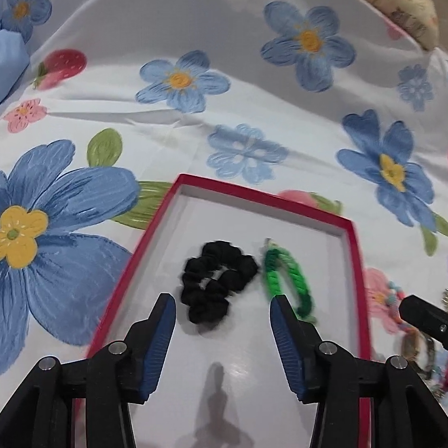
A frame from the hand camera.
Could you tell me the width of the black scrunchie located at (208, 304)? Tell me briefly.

Roughly 1.8 inches.

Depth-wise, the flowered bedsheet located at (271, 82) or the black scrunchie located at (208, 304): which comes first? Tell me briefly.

The black scrunchie, I think.

